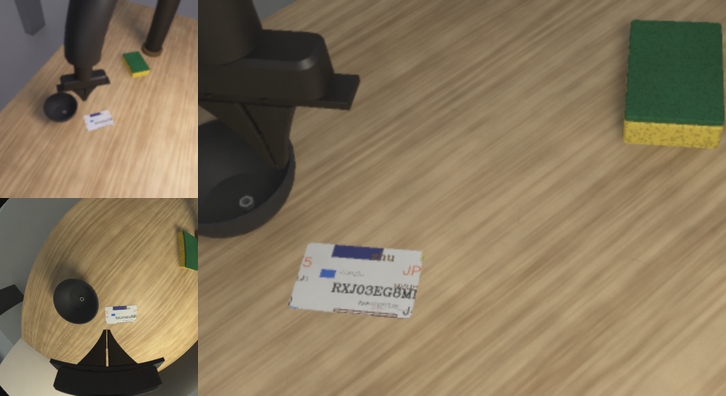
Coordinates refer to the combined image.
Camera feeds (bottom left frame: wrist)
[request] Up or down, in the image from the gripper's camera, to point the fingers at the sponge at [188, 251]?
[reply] Go up to aim at the sponge at [188, 251].
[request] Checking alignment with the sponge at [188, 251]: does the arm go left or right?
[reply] Right, no doubt.
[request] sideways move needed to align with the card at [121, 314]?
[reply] It's 3.9 cm right.
